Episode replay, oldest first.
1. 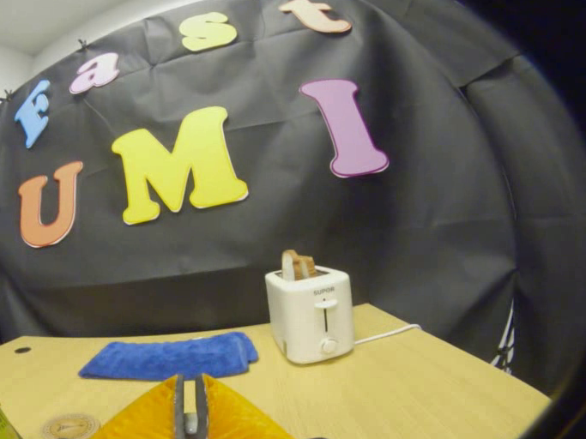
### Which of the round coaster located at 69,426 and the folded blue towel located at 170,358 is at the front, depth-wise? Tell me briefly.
The round coaster is closer.

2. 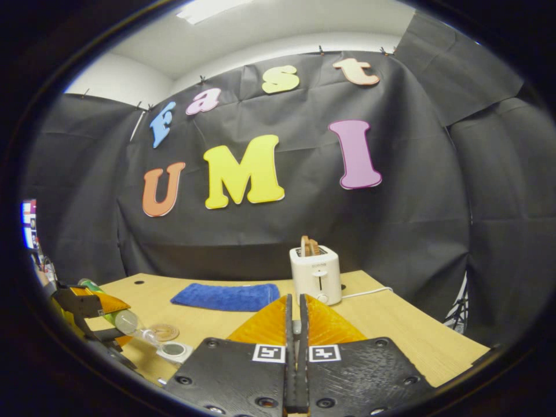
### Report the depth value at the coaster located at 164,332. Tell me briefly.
29.2 centimetres from the camera.

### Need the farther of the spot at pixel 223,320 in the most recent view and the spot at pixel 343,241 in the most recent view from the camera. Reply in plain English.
Probably the spot at pixel 343,241 in the most recent view.

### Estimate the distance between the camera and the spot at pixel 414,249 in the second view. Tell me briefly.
Around 52.6 centimetres.

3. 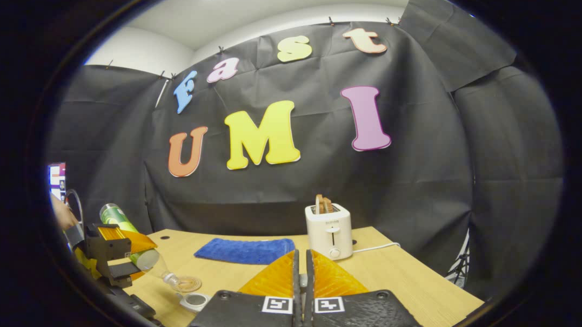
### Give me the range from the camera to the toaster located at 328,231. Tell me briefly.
It's 40.5 centimetres away.

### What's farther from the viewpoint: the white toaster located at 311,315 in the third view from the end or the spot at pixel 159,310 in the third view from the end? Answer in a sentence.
The spot at pixel 159,310 in the third view from the end is further away.

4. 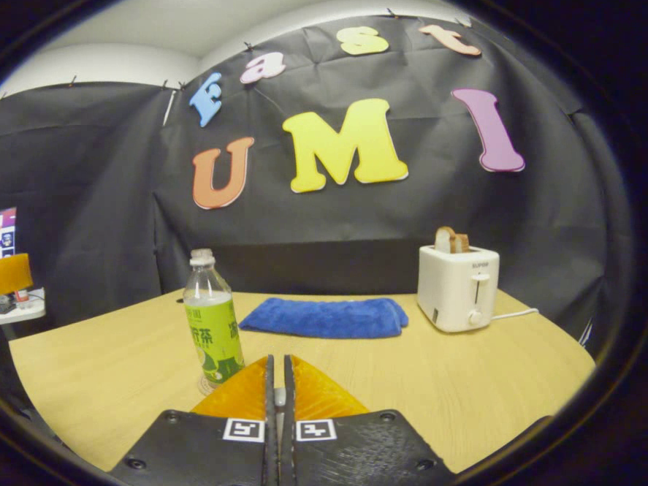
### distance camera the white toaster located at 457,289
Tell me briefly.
About 37.3 centimetres from the camera.

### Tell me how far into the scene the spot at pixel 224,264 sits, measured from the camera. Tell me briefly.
The spot at pixel 224,264 sits about 82.8 centimetres away.

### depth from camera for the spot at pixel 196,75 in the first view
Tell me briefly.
That's 72.5 centimetres.

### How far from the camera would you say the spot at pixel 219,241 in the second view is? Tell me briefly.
Looks like 74.3 centimetres.

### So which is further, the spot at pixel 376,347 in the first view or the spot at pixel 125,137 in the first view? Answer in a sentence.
The spot at pixel 125,137 in the first view is further.

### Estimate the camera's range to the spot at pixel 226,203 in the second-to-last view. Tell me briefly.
I'd say 76.4 centimetres.

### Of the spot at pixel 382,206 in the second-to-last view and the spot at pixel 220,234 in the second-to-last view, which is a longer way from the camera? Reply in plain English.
Looks like the spot at pixel 220,234 in the second-to-last view.

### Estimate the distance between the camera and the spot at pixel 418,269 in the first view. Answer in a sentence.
The camera is 65.9 centimetres from the spot at pixel 418,269 in the first view.

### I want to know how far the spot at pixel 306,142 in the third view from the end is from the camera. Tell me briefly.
Approximately 68.4 centimetres.

